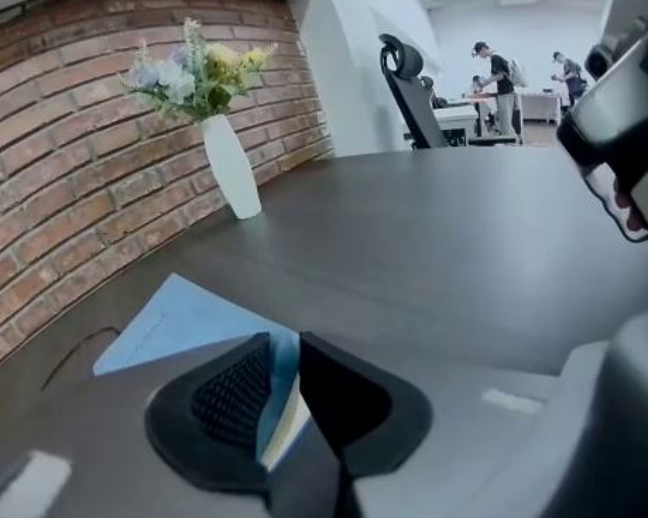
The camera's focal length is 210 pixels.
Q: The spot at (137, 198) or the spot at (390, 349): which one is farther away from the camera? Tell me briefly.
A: the spot at (137, 198)
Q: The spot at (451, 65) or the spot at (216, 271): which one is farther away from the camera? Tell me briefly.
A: the spot at (451, 65)
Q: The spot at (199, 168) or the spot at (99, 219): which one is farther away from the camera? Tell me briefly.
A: the spot at (199, 168)
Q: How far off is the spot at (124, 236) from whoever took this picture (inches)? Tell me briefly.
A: Around 13.2 inches.
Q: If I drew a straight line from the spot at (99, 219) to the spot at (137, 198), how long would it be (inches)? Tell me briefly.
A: The distance is about 3.8 inches.
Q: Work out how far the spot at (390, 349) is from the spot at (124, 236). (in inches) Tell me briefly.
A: Roughly 20.4 inches in a straight line.
